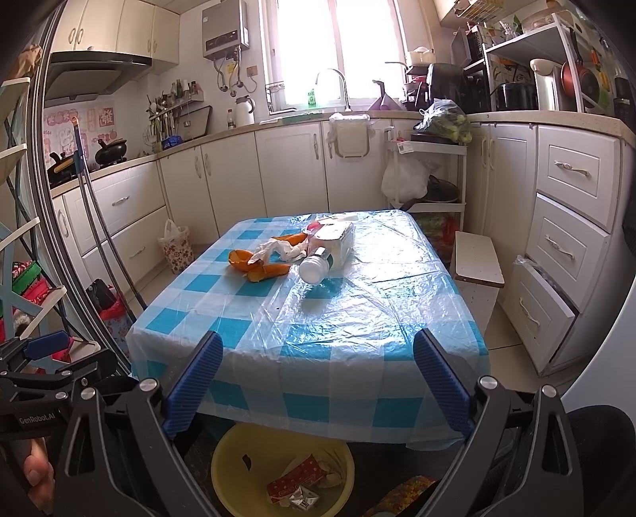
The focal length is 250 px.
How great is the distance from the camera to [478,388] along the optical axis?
0.062 meters

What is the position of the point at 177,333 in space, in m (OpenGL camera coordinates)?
(-0.191, -0.092, -0.286)

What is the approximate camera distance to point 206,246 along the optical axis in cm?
157.4

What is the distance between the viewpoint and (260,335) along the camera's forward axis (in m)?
0.282

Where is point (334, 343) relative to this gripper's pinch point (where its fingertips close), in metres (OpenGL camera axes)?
(0.017, -0.048, -0.132)

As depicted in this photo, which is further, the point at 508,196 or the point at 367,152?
the point at 367,152

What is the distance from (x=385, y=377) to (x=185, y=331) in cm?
25.9

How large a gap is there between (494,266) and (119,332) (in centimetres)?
136.9

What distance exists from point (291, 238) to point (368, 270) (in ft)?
0.612

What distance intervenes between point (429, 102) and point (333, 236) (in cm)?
119.7

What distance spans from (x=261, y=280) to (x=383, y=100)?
1527mm

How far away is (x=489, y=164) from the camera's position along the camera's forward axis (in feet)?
2.521

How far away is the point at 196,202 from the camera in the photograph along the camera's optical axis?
1415 millimetres

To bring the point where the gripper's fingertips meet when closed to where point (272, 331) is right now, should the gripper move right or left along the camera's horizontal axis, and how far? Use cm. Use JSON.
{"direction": "left", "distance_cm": 5.6}

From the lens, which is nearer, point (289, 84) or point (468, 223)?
point (468, 223)

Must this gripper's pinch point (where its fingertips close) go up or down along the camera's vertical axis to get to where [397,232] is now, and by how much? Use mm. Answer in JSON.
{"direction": "up", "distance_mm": 112}

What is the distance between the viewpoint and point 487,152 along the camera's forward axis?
0.757 metres

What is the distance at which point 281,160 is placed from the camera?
1.238 m

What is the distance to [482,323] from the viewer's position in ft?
2.223

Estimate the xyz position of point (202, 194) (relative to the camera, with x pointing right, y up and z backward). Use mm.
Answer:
(-728, 456, -1382)

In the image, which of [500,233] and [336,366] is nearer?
[336,366]

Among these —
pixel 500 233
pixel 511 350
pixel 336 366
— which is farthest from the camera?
pixel 500 233

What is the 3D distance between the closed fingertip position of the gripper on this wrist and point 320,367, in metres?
0.129

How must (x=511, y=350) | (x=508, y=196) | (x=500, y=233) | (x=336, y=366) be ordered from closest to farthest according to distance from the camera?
(x=336, y=366) → (x=511, y=350) → (x=508, y=196) → (x=500, y=233)

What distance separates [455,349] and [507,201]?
2.642ft

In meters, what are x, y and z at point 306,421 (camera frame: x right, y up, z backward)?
(-0.015, -0.205, -0.275)

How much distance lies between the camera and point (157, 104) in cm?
137.6
